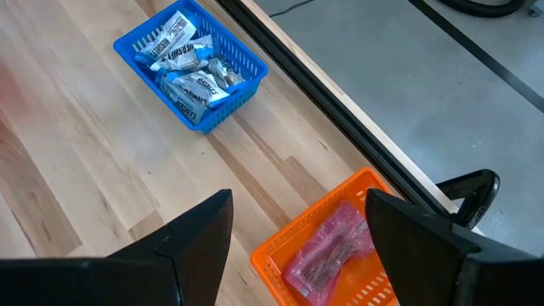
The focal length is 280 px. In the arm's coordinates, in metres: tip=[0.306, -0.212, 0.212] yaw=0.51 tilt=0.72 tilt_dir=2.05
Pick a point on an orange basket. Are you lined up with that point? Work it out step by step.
Orange basket: at (363, 288)
Where the gripper would land if it went straight down: (284, 232)
Gap right in the picture ≈ 0.087 m
Gap up in the picture ≈ -0.053 m
Picture right, in the arm's axes = (cos(yaw), sin(yaw)) = (cos(0.51), sin(0.51)) = (0.873, 0.488)
Picture up, in the arm's axes = (-sin(yaw), cos(yaw)) = (-0.488, 0.873)
Move = gap right × picture right + gap up × picture up = 0.087 × (0.873, 0.488) + (-0.053) × (-0.488, 0.873) = (0.102, -0.004) m
Target = tip + move = (0.306, -0.212) + (0.102, -0.004) = (0.408, -0.216) m
Length of the move = √(0.102² + (-0.004)²) = 0.102 m
Lined up (within 0.02 m)? 0.102 ≥ 0.02, so no
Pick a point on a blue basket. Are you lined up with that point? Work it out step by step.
Blue basket: at (248, 65)
Where the gripper would land if it went straight down: (284, 232)
Gap right in the picture ≈ -0.041 m
Gap up in the picture ≈ 0.198 m
Picture right, in the arm's axes = (cos(yaw), sin(yaw)) = (cos(0.51), sin(0.51)) = (0.873, 0.488)
Picture up, in the arm's axes = (-sin(yaw), cos(yaw)) = (-0.488, 0.873)
Move = gap right × picture right + gap up × picture up = -0.041 × (0.873, 0.488) + 0.198 × (-0.488, 0.873) = (-0.132, 0.153) m
Target = tip + move = (0.306, -0.212) + (-0.132, 0.153) = (0.174, -0.059) m
Length of the move = √((-0.132)² + 0.153²) = 0.202 m
Lined up (within 0.02 m)? 0.202 ≥ 0.02, so no
